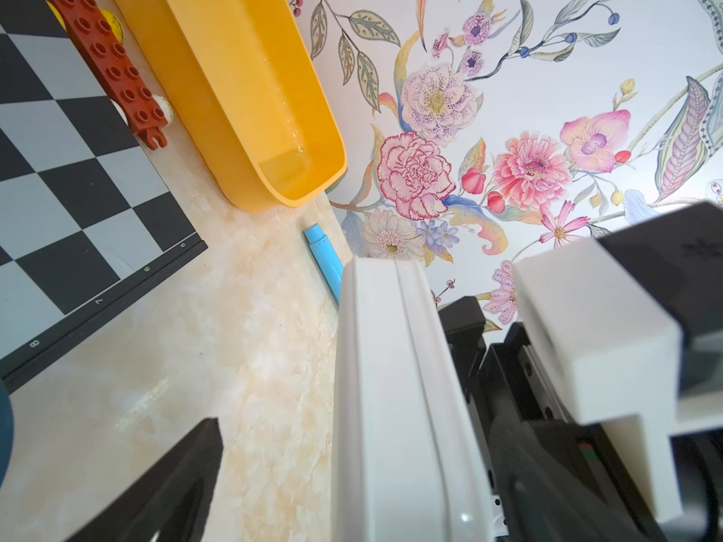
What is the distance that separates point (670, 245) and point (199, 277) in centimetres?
31.4

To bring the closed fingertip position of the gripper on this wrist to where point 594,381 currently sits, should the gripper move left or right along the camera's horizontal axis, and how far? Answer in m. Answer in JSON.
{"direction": "right", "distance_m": 0.050}

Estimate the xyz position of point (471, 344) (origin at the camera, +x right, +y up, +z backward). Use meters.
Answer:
(0.054, -0.034, -0.151)

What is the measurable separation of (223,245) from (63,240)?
15.0 cm

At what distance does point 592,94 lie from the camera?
1.456 feet

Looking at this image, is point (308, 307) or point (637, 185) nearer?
point (308, 307)

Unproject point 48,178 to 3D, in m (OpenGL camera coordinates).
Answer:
(-0.183, 0.051, -0.174)

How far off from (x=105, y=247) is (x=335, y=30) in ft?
1.575

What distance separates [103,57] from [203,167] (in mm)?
109

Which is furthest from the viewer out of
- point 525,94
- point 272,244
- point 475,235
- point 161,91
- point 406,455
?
point 475,235

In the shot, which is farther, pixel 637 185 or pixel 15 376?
pixel 637 185

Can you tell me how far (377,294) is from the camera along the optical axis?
0.095 m

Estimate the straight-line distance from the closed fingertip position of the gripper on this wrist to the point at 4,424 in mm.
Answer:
142

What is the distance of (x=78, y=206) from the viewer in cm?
18.5

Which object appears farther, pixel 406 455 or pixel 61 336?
pixel 61 336

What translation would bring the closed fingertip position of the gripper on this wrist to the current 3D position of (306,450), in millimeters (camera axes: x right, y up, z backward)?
(-66, -152, -272)

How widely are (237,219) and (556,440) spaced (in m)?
0.338

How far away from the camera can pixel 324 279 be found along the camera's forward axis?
0.486 m

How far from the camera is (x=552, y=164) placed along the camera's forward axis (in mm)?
496

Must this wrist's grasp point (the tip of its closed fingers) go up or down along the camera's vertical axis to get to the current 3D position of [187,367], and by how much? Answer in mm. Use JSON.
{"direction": "down", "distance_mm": 29}

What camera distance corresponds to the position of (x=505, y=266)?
0.591 metres

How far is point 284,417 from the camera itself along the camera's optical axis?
34.9 centimetres

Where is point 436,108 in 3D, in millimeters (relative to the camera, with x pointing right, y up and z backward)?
(125, 255, -505)

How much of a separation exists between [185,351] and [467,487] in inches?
10.47

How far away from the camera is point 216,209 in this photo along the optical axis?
12.76 inches

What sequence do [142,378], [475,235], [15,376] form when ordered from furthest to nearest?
1. [475,235]
2. [142,378]
3. [15,376]

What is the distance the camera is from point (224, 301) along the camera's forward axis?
0.310 meters
